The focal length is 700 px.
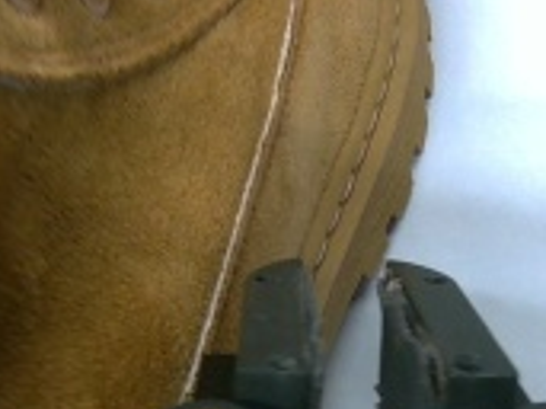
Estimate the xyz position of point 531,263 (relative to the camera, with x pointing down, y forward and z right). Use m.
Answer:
(0.014, 0.162, 0.061)

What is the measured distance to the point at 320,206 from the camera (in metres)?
0.137

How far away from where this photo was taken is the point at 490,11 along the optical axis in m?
0.202

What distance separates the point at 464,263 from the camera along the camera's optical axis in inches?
6.61

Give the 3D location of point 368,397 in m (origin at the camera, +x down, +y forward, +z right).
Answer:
(0.045, 0.159, 0.022)

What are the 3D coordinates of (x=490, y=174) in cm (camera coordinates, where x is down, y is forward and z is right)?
(-0.7, 17.7, 5.5)

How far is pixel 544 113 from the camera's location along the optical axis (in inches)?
7.12

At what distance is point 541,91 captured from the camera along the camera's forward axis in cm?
18.4

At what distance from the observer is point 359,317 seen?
6.66 inches

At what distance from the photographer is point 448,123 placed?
0.619ft

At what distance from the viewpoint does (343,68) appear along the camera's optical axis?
152 millimetres

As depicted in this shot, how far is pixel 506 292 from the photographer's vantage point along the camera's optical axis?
0.161m
